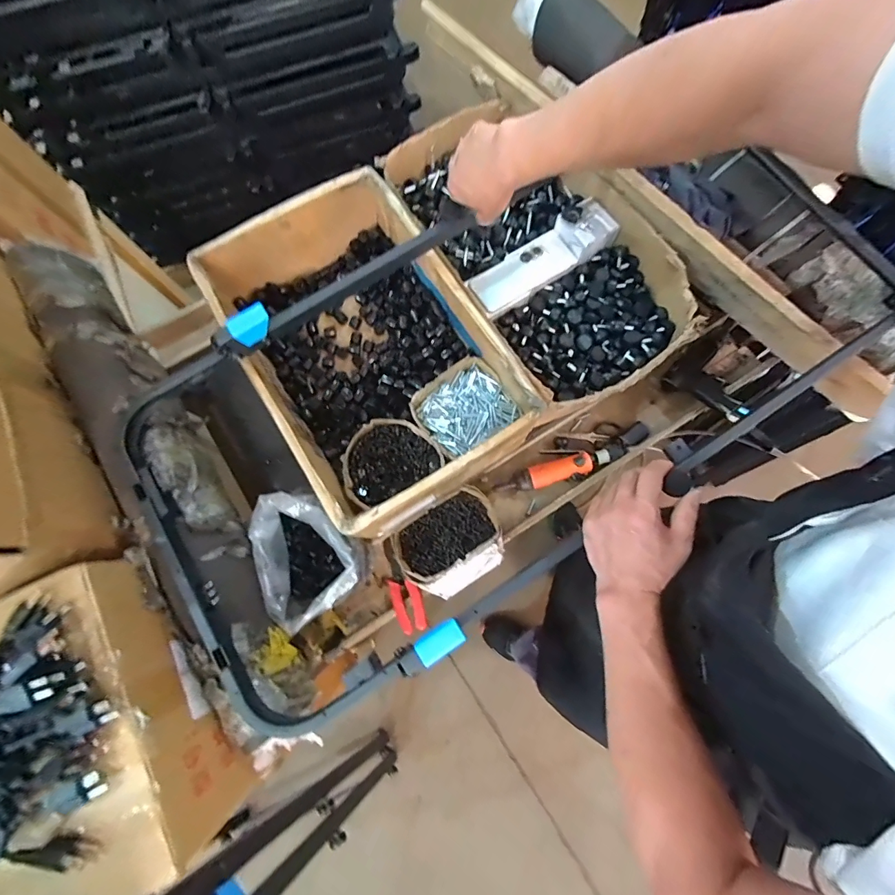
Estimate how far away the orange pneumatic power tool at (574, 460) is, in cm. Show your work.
Opposite edges: (493, 490), (648, 428)
Actual size across the view ≈ 31.1 cm
Apparent size = √((648 − 493)² + (490 − 428)²) = 167 px
Focal length ≈ 420 px
Depth = focal length × actual size ÷ apparent size = 420 × 31.1 ÷ 167 = 78.2 cm
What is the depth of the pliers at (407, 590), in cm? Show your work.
Opposite edges: (389, 537), (415, 633)
Actual size across the view ≈ 17.3 cm
Apparent size = √((415 − 389)² + (633 − 537)²) = 99 px
Depth = focal length × actual size ÷ apparent size = 420 × 17.3 ÷ 99 = 73.4 cm
